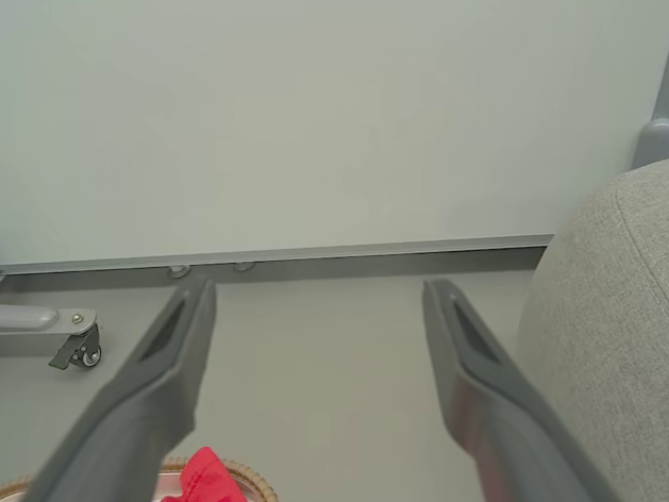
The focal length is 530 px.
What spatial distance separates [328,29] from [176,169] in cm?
26.7

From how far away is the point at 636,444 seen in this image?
26.1cm

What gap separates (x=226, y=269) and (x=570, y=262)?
0.594 meters

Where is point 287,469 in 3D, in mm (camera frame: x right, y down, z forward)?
(-51, 242, 572)

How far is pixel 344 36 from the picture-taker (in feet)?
1.832

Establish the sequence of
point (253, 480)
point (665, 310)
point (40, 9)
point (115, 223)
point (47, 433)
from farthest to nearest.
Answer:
point (115, 223) > point (47, 433) > point (40, 9) > point (253, 480) > point (665, 310)

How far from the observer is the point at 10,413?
0.676 meters

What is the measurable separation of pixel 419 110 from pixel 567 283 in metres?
0.313

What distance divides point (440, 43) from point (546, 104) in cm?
14.0

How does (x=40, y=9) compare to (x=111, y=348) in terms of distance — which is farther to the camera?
(x=111, y=348)

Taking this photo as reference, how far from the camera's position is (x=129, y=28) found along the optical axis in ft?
1.837

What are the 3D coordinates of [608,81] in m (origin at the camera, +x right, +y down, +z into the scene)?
(0.294, -0.182, 0.573)

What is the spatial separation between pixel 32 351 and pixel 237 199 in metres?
0.399

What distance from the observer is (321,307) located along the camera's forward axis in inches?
29.83

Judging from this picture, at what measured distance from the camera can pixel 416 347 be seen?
0.681m

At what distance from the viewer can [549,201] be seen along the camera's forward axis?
67.1 cm

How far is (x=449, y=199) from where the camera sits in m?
0.677

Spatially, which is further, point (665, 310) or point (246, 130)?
point (246, 130)

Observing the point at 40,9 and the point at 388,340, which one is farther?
the point at 388,340

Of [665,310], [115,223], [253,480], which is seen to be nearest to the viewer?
[665,310]

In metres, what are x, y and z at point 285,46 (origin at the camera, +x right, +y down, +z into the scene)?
(-0.053, -0.223, 0.567)

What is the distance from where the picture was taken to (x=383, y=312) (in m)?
0.736

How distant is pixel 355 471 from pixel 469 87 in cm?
43.7
